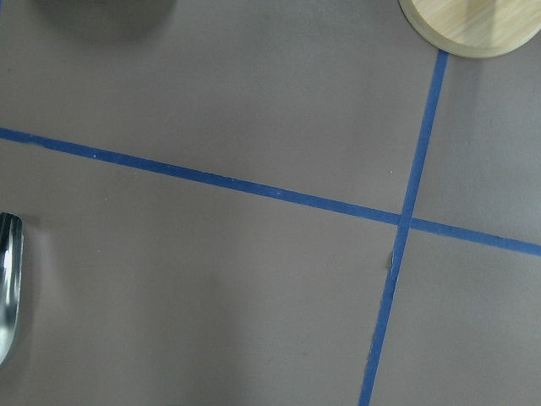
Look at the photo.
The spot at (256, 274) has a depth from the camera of 35.7 centimetres.
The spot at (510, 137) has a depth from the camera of 35.7 centimetres.
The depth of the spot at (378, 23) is 35.4 centimetres.
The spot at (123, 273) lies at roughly 35.6 centimetres from the camera.
